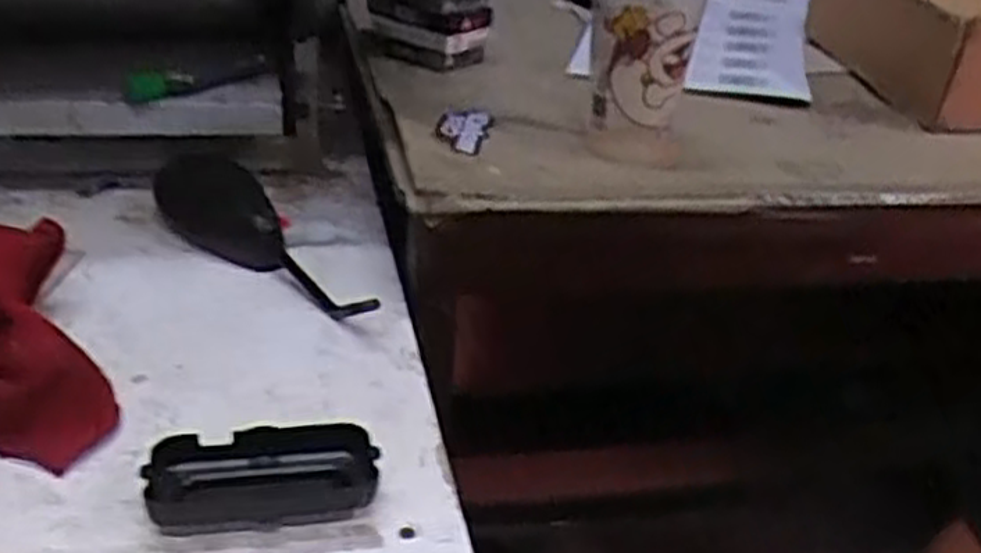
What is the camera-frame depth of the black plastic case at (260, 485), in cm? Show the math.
Edges: (142, 490), (379, 472)
True size across the view ≈ 11.9 cm
Apparent size = sqrt((379 - 142)^2 + (490 - 472)^2) = 238 px
Focal length ≈ 1000 px
Depth = focal length * true size / apparent size = 1000 * 11.9 / 238 = 50.0 cm
